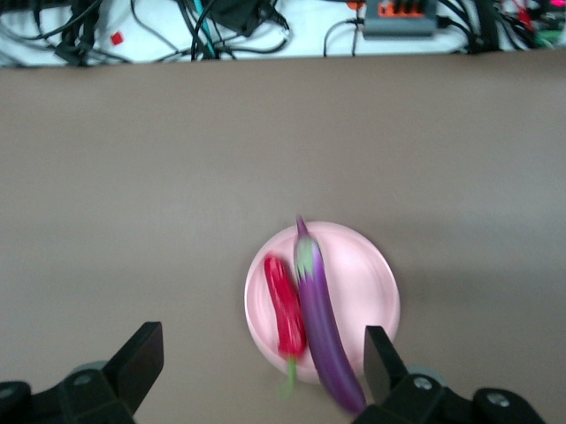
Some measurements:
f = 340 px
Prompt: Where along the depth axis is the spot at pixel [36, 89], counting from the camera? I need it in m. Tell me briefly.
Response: Approximately 0.534 m.

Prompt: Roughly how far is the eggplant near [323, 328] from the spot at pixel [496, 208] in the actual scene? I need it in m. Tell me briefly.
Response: Roughly 0.276 m.

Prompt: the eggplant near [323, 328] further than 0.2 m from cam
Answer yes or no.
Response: Yes.

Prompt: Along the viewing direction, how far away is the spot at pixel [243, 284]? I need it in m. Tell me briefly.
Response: Its depth is about 0.484 m.

